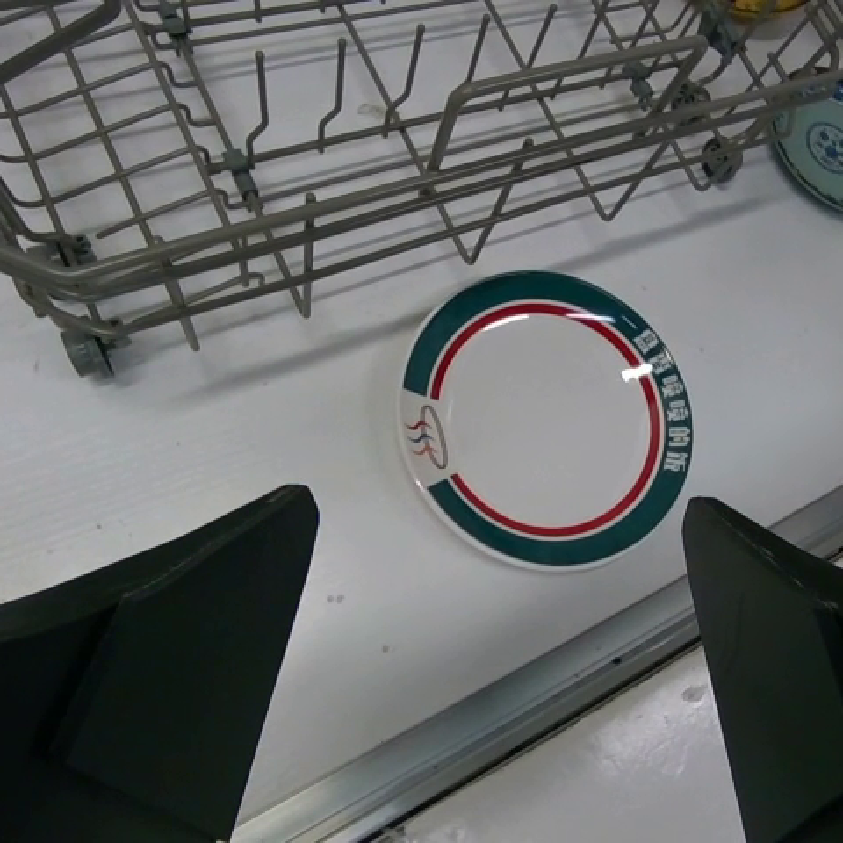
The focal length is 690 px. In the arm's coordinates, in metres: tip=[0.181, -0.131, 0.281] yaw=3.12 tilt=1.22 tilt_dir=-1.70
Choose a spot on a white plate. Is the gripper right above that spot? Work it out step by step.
White plate: at (545, 411)
Where the gripper would land: (374, 596)
Error right in the image ≈ 0.100 m
Error up in the image ≈ 0.122 m
Image right, in the arm's axes = (cos(yaw), sin(yaw)) = (cos(3.12), sin(3.12)) = (-1.000, 0.022)
Image up, in the arm's axes = (-sin(yaw), cos(yaw)) = (-0.022, -1.000)
Move = error right × image right + error up × image up = 0.100 × (-1.000, 0.022) + 0.122 × (-0.022, -1.000) = (-0.103, -0.120) m
New position = tip + move = (0.181, -0.131) + (-0.103, -0.120) = (0.078, -0.251) m
Length of the move = √((-0.103)² + (-0.120)²) = 0.158 m
Lined up (within 0.02 m)? 0.158 ≥ 0.02, so no
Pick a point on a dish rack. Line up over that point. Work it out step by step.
Dish rack: at (178, 158)
Where the gripper would land: (374, 596)
Error right in the image ≈ -0.142 m
Error up in the image ≈ 0.255 m
Image right, in the arm's axes = (cos(yaw), sin(yaw)) = (cos(3.12), sin(3.12)) = (-1.000, 0.022)
Image up, in the arm's axes = (-sin(yaw), cos(yaw)) = (-0.022, -1.000)
Move = error right × image right + error up × image up = -0.142 × (-1.000, 0.022) + 0.255 × (-0.022, -1.000) = (0.136, -0.258) m
New position = tip + move = (0.181, -0.131) + (0.136, -0.258) = (0.317, -0.389) m
Length of the move = √(0.136² + (-0.258)²) = 0.292 m
Already lined up (within 0.02 m)? 0.292 ≥ 0.02, so no
